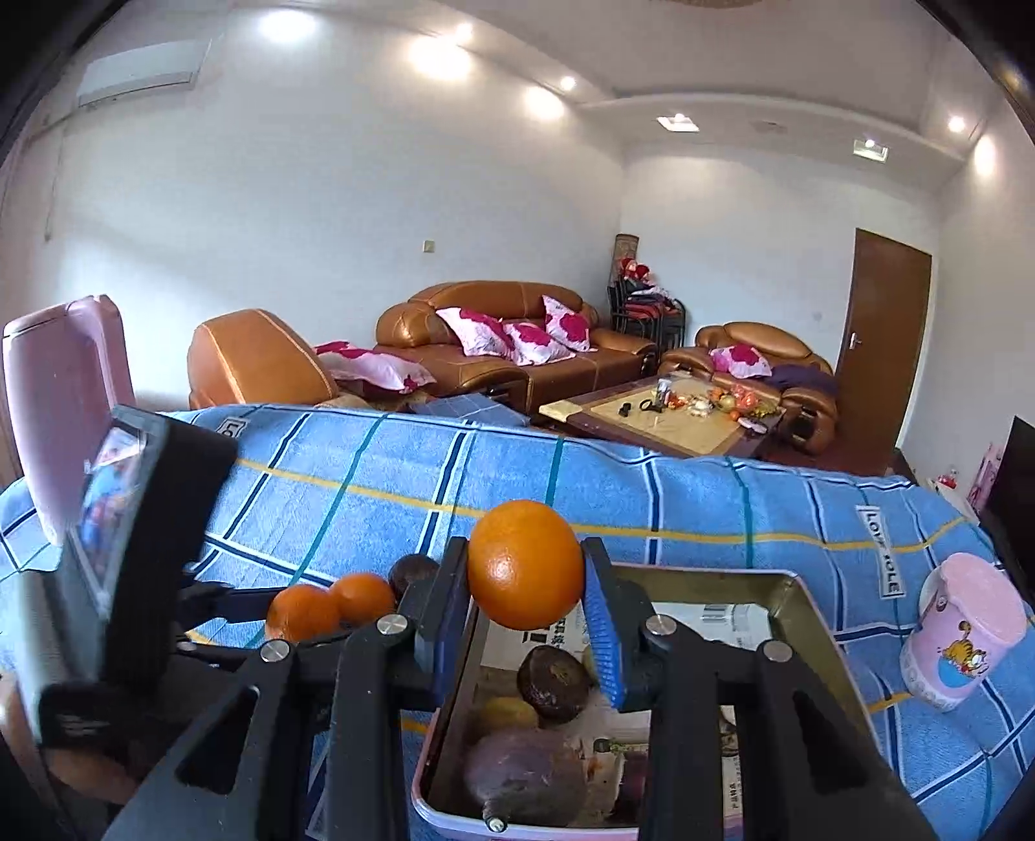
<question>Measure the straight-line distance from the dark brown round fruit at pixel (555,681) to the blue checked cloth at pixel (328,495). Report lengths in centimetres.</question>
<answer>21.3 centimetres.</answer>
<question>teleop here, will the orange oval fruit at pixel (526,570) fit between the pads at 2 centimetres open? (Y/N)</question>
<answer>N.</answer>
<question>Find the distance between the blue checked cloth at pixel (328,495) and the camera. Report lengths in centimetres.</question>
<answer>27.8 centimetres.</answer>
<question>what depth is the dark brown round fruit at pixel (555,681) at
Report lengths in centimetres.</question>
<answer>16.1 centimetres.</answer>
<question>what depth is the orange oval fruit at pixel (526,570) at
Report lengths in centimetres.</question>
<answer>10.1 centimetres.</answer>
